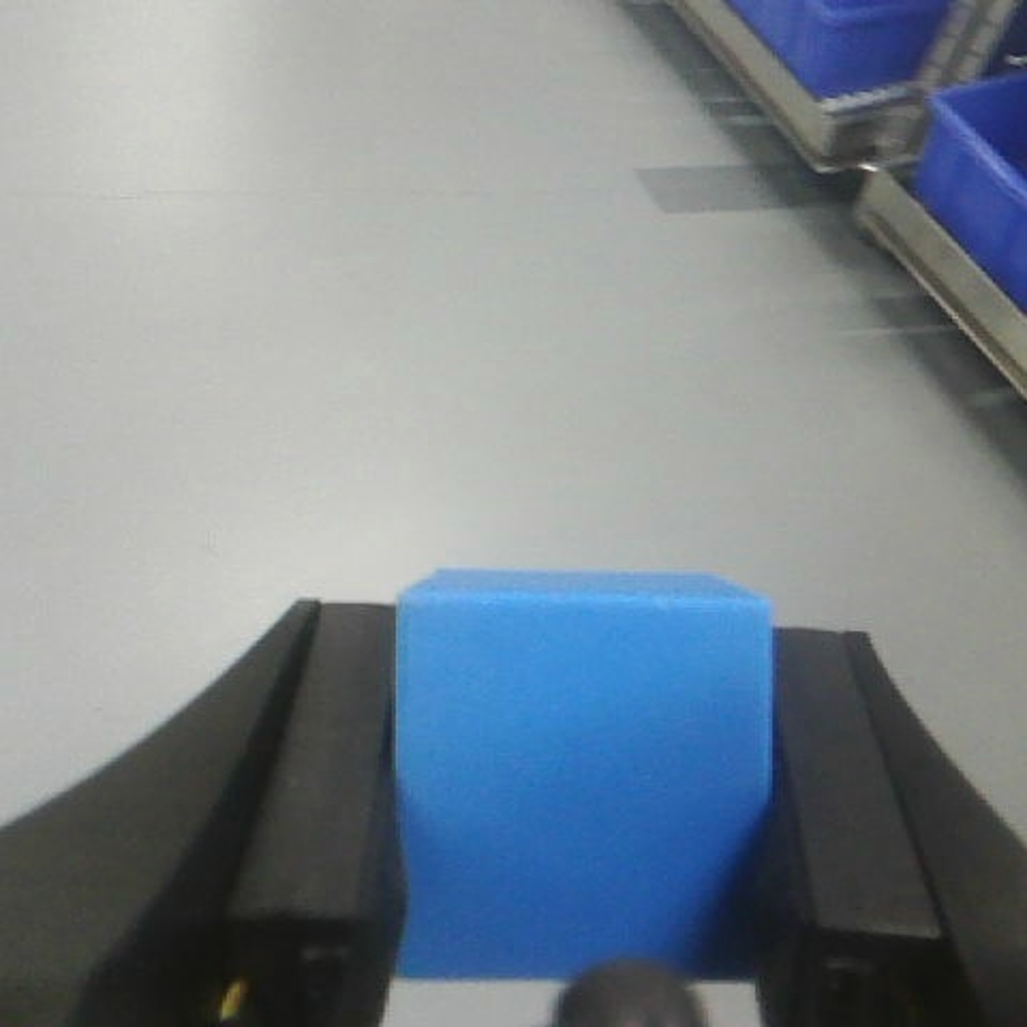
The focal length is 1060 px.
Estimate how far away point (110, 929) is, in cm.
6.5
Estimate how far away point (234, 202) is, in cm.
157.5
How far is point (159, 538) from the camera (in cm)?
115.9
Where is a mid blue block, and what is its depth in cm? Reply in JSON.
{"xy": [585, 715], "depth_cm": 9.7}
